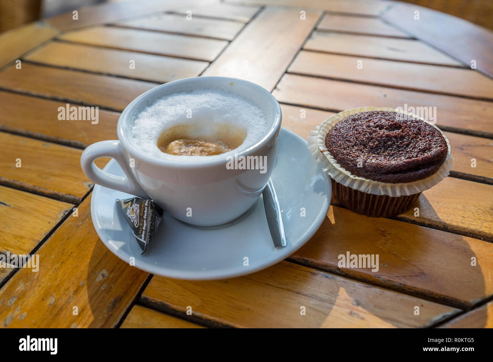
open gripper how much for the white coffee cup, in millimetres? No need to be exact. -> Roughly 110 millimeters.
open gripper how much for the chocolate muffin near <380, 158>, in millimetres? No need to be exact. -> Roughly 89 millimeters.
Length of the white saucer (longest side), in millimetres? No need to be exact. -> Roughly 130 millimeters.
